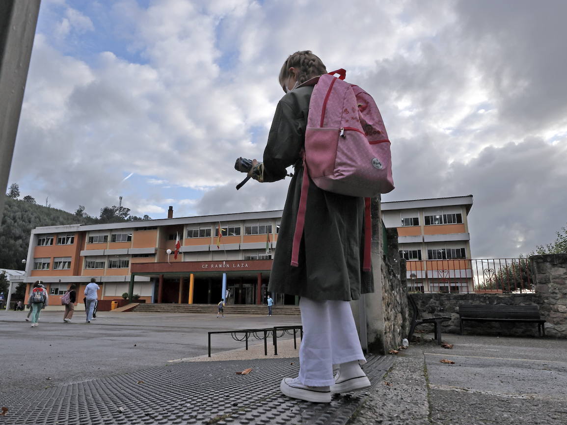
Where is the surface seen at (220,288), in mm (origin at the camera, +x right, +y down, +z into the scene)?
(-7469, 8895, 46143)

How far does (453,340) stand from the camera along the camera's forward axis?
7.48 metres

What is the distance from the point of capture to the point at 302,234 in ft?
6.66

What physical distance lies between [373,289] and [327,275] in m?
0.61

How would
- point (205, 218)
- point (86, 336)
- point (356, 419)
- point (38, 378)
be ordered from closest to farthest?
point (356, 419)
point (38, 378)
point (86, 336)
point (205, 218)

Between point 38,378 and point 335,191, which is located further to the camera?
point 38,378

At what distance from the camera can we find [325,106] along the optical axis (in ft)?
6.76

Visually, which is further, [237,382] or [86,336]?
[86,336]

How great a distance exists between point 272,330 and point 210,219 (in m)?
43.3

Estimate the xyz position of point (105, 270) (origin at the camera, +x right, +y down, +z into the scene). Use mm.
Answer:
(-22527, 7338, 48974)

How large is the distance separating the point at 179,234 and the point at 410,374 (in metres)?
47.9

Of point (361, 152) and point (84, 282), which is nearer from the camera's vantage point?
point (361, 152)

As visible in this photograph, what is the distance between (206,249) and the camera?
46.5 m

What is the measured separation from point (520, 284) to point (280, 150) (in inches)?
378

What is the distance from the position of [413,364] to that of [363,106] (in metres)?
2.45

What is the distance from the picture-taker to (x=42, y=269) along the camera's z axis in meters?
51.9

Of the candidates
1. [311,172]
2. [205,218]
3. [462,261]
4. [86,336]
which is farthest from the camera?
[205,218]

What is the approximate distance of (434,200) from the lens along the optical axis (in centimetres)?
4047

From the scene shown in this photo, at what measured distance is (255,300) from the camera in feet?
140

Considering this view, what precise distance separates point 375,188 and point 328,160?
0.94ft

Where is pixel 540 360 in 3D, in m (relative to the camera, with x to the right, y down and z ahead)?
(2.82, 1.63, 4.48)

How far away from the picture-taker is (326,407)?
1.81 m

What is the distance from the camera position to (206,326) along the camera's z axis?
13029 mm
